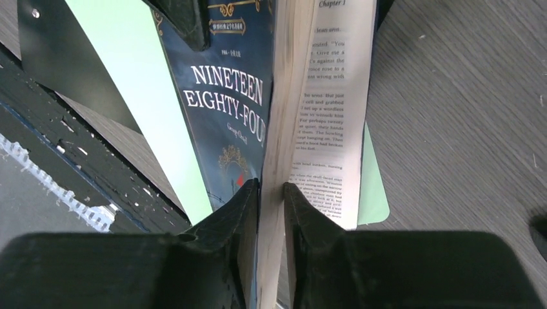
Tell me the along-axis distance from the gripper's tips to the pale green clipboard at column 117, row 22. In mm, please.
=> 166 millimeters
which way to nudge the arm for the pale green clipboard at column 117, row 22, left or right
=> left
